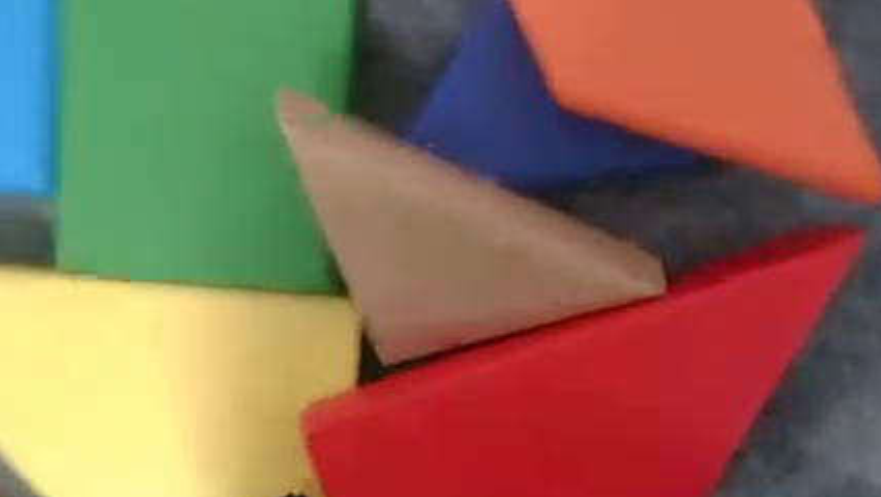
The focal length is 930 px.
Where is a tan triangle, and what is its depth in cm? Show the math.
Pixel: (451, 259)
Opposite edges: (396, 361), (479, 178)
Size in the image = sqrt((479 - 396)**2 + (361 - 178)**2) = 201 px
Physical size ~ 2.5 cm
Depth = focal length * physical size / size in the image = 930 * 2.5 / 201 = 11.6 cm
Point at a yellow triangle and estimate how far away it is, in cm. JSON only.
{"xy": [143, 400], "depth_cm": 12.1}
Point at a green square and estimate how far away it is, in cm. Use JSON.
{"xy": [180, 191], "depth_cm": 11.4}
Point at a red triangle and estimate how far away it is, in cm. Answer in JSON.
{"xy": [515, 483], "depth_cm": 10.9}
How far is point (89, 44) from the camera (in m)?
0.113
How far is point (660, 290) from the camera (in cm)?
10.6
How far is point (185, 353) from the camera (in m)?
0.119
